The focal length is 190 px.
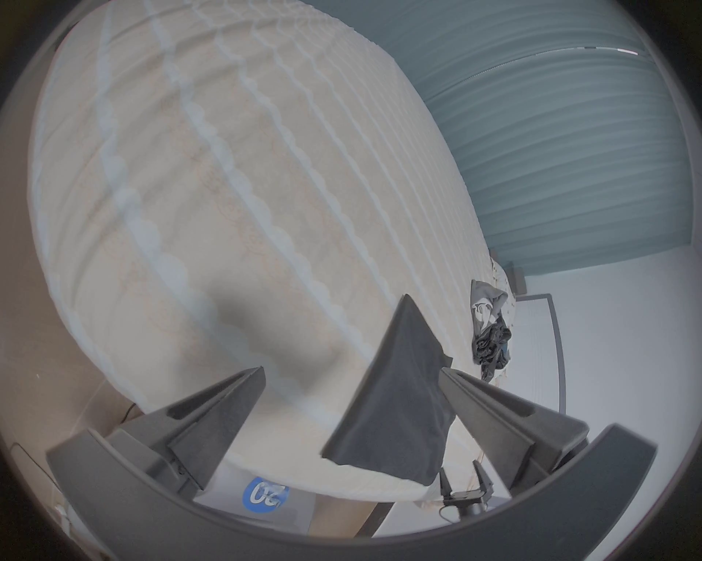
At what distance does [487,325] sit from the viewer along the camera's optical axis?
20.81 inches

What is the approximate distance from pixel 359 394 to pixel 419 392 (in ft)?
0.414

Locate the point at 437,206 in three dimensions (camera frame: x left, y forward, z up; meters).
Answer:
(-0.227, 0.444, 0.192)

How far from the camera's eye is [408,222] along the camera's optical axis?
307mm

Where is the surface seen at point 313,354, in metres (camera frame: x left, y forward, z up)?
(0.030, 0.149, -0.062)

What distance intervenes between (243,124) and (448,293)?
0.458 meters

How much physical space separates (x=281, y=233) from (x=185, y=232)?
2.76 inches

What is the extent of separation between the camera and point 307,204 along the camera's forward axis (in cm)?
16.7

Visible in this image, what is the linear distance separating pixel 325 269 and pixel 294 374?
0.093m

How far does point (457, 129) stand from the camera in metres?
1.026

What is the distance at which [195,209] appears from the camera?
0.326ft

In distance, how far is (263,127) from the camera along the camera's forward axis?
140 mm

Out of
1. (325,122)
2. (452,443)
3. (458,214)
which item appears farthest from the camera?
(458,214)

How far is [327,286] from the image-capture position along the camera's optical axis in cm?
17.0

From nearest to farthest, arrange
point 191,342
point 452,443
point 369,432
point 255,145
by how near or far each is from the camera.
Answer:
point 191,342 → point 255,145 → point 369,432 → point 452,443

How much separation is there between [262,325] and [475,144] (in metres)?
1.675

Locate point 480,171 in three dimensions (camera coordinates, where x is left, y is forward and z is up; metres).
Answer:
(-0.993, 1.131, 0.823)

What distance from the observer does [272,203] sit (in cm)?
14.2

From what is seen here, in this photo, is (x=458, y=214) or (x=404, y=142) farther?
(x=458, y=214)

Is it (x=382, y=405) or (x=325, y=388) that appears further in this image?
(x=382, y=405)

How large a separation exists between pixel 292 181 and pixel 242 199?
5.3cm

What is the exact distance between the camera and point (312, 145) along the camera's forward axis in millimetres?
180

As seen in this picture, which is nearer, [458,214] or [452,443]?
[452,443]
